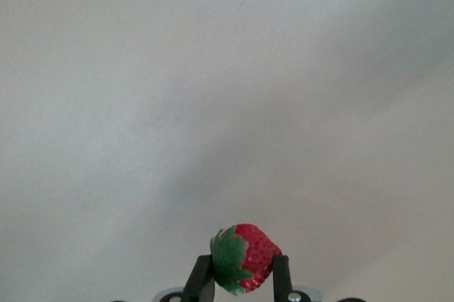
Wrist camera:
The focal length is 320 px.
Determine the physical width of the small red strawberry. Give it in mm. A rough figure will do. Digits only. 32
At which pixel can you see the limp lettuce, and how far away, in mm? Can't see any limp lettuce
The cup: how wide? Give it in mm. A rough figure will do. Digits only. No cup in view
